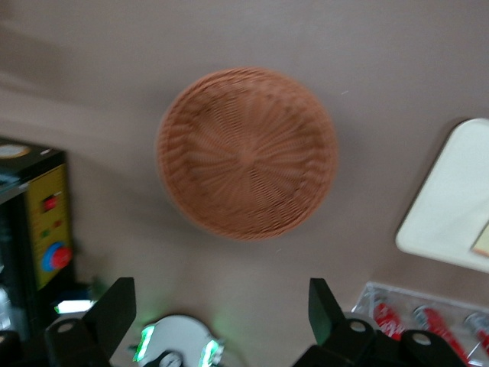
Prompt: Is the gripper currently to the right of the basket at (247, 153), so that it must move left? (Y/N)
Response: N

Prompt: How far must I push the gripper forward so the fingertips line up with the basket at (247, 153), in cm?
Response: 37.5

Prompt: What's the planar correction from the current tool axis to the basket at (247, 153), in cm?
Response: 1.5 to the right, then 5.2 up

